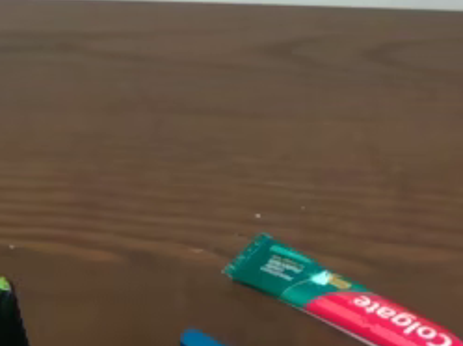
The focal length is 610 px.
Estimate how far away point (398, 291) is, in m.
0.311
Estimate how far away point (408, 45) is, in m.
0.547
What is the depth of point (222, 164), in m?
0.396
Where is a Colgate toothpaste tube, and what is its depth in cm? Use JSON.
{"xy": [274, 268], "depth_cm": 30.8}
